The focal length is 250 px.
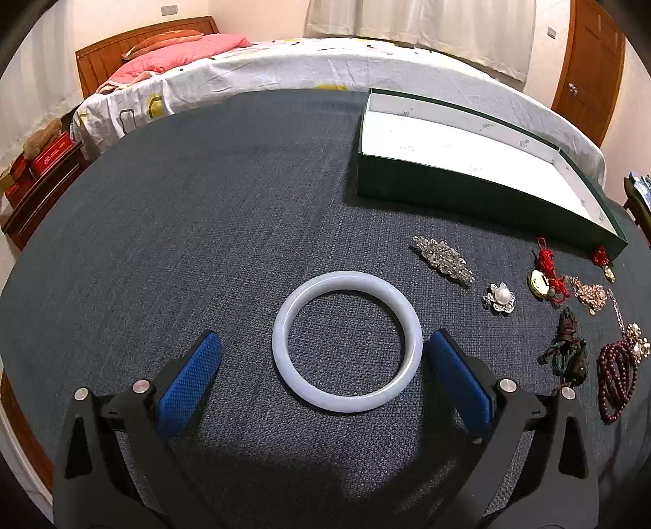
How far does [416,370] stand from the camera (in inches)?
4.05

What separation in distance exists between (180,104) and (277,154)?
0.596m

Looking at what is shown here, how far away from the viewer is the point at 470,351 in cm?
10.6

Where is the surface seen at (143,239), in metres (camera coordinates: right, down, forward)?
(-0.136, -0.018, 0.151)

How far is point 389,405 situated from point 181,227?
0.170m

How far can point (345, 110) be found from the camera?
0.295m

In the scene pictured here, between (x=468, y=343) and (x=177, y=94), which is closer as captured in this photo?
(x=468, y=343)

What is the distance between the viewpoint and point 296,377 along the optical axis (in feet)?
0.311

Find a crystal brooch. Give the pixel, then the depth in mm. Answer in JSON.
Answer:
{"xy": [443, 259], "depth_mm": 135}

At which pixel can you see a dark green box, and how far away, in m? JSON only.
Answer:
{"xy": [480, 191], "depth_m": 0.143}

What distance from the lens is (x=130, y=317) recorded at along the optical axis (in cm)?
11.4

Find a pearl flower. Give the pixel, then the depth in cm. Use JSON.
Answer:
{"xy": [499, 297], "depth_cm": 11.8}

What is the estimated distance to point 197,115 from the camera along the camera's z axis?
0.314 metres

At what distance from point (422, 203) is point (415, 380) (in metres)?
0.119

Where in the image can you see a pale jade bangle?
(345, 341)

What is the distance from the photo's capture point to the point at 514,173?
0.711ft

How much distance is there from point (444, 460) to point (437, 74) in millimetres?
614

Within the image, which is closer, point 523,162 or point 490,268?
point 490,268

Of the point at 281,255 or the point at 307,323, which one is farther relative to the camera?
the point at 281,255

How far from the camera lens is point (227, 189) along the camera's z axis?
182 mm

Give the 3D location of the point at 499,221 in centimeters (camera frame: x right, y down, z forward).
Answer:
(13.4, -3.2, 15.9)
